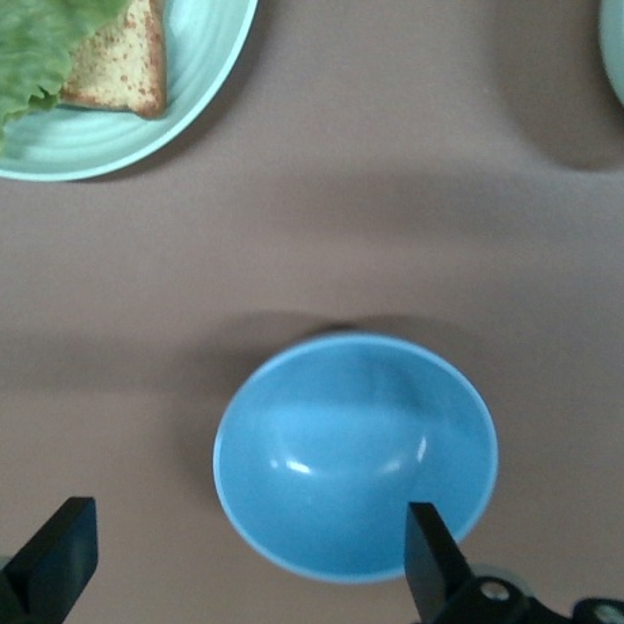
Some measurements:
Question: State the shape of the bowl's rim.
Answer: Round

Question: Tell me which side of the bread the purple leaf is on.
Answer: The leaf is green, not purple, and it lies on the left side of the bread.

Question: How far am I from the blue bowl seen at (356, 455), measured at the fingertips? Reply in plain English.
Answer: The fingertips are 0.148 m from the blue bowl seen at (356, 455).

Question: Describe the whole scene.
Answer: A blue bowl sits empty on a plain brownish-grey surface, with two black gripper fingers reaching in from the bottom. At the top left, a pale green plate holds a slice of bread and a leafy green piece that looks like lettuce. The edge of another pale green object shows at the top right.

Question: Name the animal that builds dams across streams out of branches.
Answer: The beaver

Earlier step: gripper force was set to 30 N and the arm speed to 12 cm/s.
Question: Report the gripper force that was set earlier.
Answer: The gripper force was set to 30 N.

